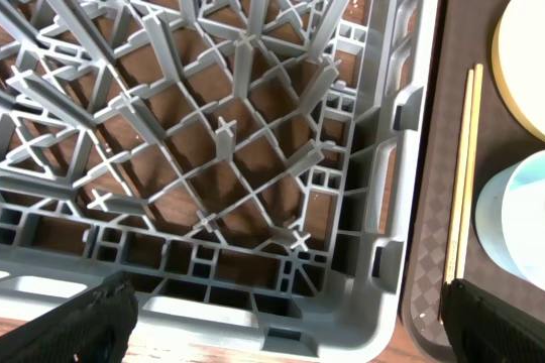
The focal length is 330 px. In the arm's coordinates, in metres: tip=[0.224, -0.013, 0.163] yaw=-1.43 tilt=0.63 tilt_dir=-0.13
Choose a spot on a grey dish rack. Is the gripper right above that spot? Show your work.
Grey dish rack: pixel (325, 321)
Going straight down, the gripper lands at: (243, 255)
Gap right in the picture: about 0.048 m
Gap up in the picture: about -0.036 m
Picture right, in the arm's axes = (cos(yaw), sin(yaw)) = (cos(-1.43), sin(-1.43)) = (0.140, -0.990)
Picture up, in the arm's axes = (-sin(yaw), cos(yaw)) = (0.990, 0.140)
Move = gap right * picture right + gap up * picture up = 0.048 * (0.140, -0.990) + (-0.036) * (0.990, 0.140) = (-0.029, -0.053) m
Goal = tip + move = (0.224, -0.013) + (-0.029, -0.053) = (0.195, -0.066) m
Distance to move = sqrt((-0.029)^2 + (-0.053)^2) = 0.060 m
Lined up (within 0.02 m)? 0.060 >= 0.02, so no
